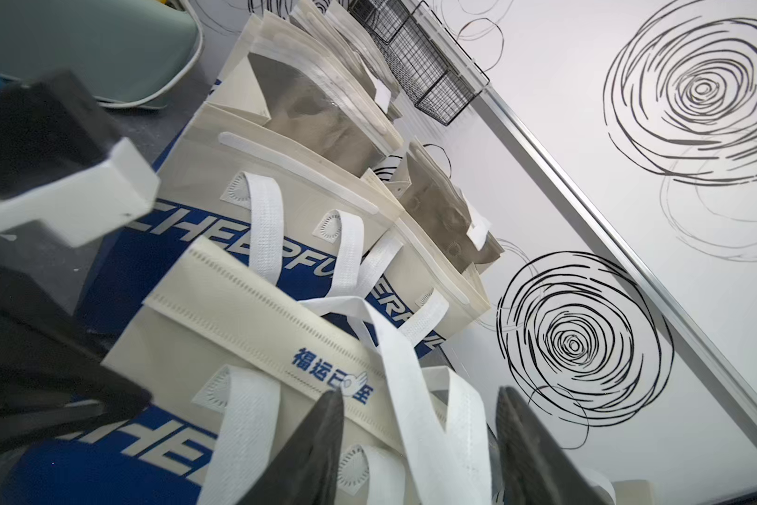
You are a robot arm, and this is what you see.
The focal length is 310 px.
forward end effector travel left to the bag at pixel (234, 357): 0.05 m
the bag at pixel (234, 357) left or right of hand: left
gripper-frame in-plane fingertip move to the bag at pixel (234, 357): 0.09 m to the left, 0.04 m down
